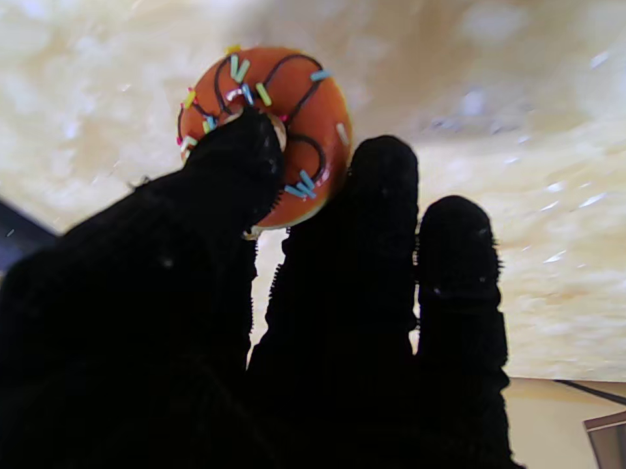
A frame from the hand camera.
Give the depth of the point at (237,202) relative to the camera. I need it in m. It's about 0.071 m away.
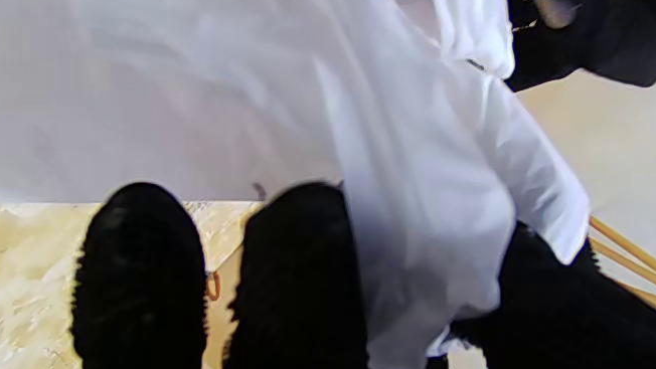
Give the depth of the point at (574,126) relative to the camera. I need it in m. It's about 0.573 m away.
